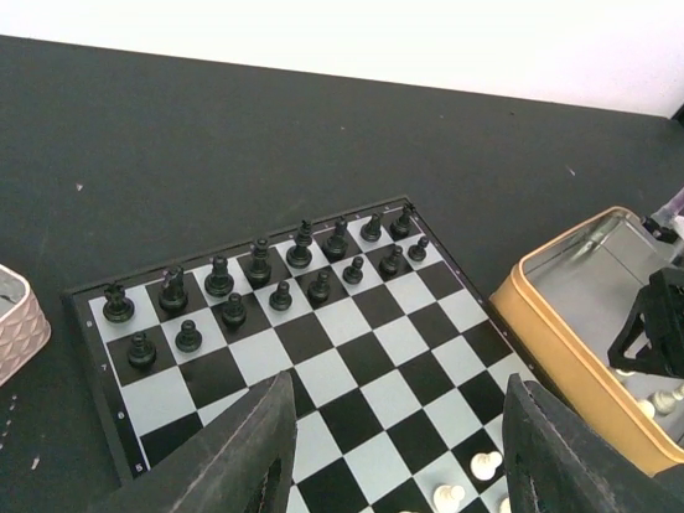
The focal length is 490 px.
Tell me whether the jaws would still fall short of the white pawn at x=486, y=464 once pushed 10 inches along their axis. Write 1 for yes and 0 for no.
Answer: 0
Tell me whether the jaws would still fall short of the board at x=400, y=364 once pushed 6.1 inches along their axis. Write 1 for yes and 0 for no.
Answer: 1
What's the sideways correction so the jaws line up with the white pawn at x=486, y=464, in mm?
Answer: 53 millimetres right
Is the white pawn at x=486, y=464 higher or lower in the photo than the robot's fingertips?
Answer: lower
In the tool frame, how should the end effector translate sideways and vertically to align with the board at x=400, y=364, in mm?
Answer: 2 millimetres left / 155 millimetres down
